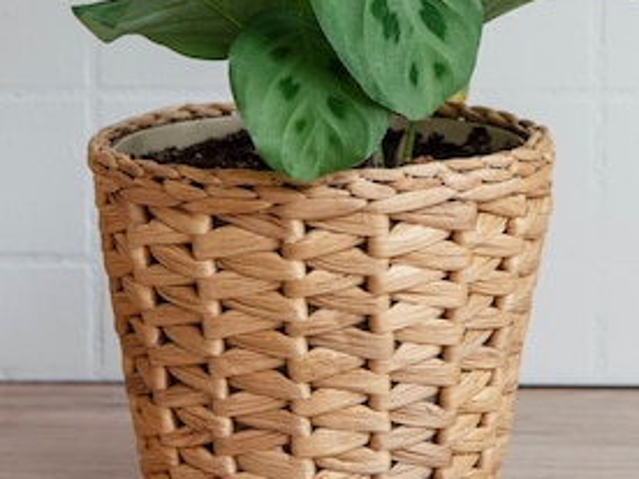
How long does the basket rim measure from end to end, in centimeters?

17.3 centimeters

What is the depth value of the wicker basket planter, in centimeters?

92.2 centimeters

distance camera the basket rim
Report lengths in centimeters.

91.6 centimeters

